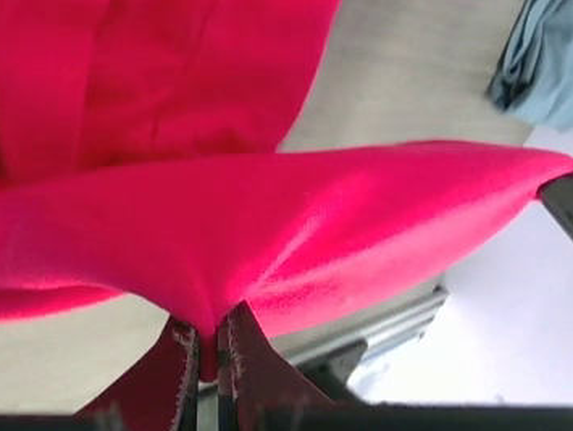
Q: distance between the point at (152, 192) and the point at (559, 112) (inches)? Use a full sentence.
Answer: A string stretched from the point at (152, 192) to the point at (559, 112) would measure 22.6 in.
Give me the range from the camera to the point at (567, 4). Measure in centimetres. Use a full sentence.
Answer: Measured from the camera, the point at (567, 4) is 53.3 cm away.
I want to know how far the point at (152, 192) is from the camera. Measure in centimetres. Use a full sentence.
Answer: Relative to the camera, the point at (152, 192) sits at a depth of 17.7 cm.
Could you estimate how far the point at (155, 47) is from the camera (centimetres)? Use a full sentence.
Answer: The point at (155, 47) is at a depth of 25.8 cm.
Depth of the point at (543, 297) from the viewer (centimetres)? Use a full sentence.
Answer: The distance from the camera to the point at (543, 297) is 81.7 cm.
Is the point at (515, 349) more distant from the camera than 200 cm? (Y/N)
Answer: N
